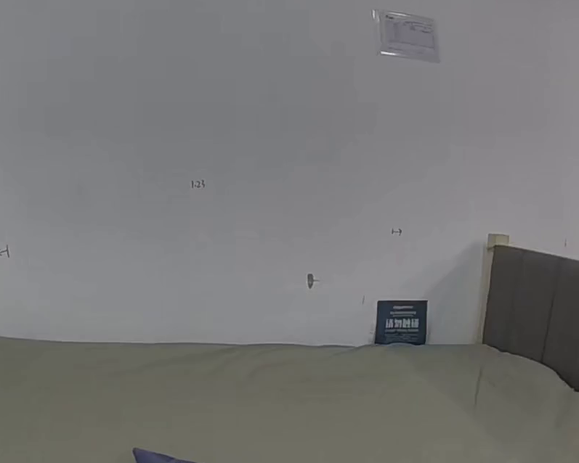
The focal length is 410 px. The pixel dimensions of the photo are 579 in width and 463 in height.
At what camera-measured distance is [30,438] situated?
20.66 inches

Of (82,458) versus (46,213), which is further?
(46,213)

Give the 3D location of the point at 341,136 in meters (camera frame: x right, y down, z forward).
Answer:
(0.164, -0.286, 1.243)

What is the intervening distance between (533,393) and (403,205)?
2.211 feet

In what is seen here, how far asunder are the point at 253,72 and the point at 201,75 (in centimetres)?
15.3

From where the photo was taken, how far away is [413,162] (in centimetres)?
128.0

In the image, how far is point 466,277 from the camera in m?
1.323

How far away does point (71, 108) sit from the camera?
111.0cm

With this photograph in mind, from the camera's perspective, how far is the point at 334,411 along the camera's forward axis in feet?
2.459

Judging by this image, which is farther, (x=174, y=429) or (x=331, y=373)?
(x=331, y=373)

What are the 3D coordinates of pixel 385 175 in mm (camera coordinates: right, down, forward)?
(299, -175, 1268)

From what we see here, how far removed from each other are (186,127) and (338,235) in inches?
21.75

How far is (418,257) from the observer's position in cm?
129.6

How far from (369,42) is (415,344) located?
3.177 feet

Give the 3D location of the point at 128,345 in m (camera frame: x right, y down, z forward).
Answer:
(-0.446, 0.318, 1.063)

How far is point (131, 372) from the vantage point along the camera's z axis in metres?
0.868

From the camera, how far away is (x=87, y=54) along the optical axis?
1110mm

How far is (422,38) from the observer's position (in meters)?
1.270

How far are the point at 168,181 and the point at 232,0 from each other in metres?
0.611

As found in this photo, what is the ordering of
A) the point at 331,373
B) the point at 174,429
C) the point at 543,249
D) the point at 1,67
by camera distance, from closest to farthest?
the point at 174,429, the point at 331,373, the point at 1,67, the point at 543,249

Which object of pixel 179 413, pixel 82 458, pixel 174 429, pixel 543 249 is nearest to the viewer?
pixel 82 458

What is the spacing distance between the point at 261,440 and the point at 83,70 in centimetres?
114.3

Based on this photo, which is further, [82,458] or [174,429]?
[174,429]
